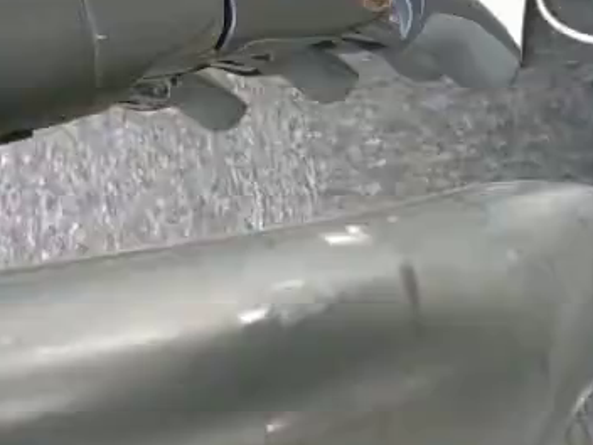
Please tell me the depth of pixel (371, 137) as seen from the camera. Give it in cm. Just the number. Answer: 84.3
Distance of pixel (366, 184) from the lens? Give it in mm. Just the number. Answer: 823
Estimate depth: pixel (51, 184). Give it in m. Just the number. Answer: 0.928
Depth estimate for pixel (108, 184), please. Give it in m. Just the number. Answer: 0.908
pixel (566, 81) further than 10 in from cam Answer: Yes
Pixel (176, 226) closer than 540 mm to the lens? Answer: No
